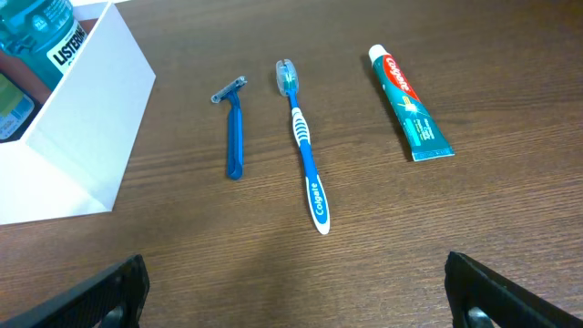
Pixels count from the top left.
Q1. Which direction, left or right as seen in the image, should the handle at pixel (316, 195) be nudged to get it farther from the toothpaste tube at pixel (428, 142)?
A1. Left.

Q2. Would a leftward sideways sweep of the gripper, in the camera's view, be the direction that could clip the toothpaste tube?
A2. No.

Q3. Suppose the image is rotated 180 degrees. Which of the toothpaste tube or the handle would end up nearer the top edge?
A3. The handle.

